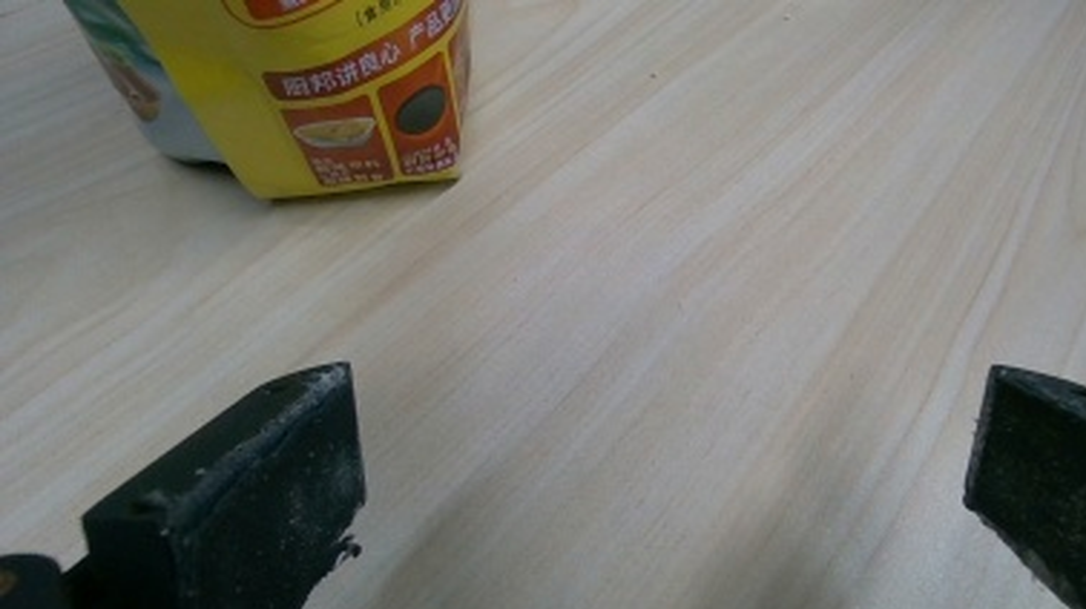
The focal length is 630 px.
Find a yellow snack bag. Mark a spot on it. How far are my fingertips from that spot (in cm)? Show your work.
Where the fingertips would meet: pixel (662, 386), depth: about 11.4 cm
Yellow snack bag: pixel (320, 81), depth: about 11.2 cm
Ahead = object depth - fingertip depth = 11.2 - 11.4 = -0.2 cm
Right of the fingertips: about -6.2 cm
Down from the fingertips: about -5.5 cm
Total distance = sqrt(ahead^2 + right^2 + down^2) = sqrt((-0.2)^2 + (-6.2)^2 + (-5.5)^2) = 8.3 cm
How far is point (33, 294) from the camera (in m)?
0.132
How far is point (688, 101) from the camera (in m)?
0.186
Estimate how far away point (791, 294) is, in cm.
15.0
